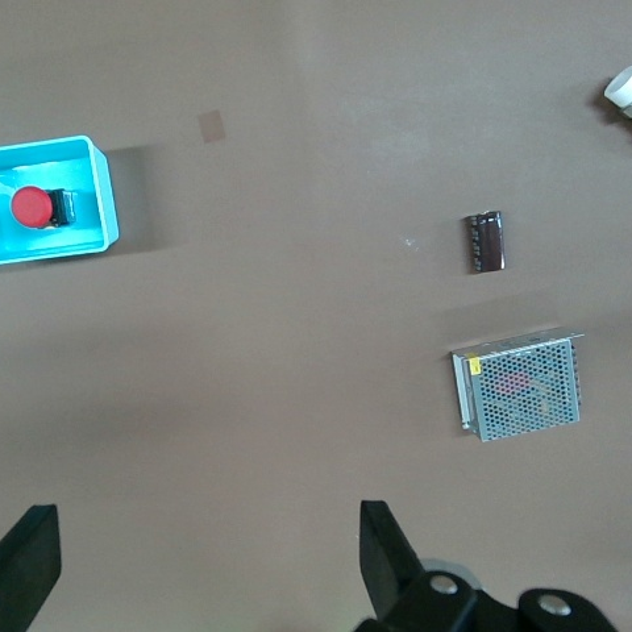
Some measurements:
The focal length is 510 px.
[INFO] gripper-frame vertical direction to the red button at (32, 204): up
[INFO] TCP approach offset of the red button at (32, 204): 33cm
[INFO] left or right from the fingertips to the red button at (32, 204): left
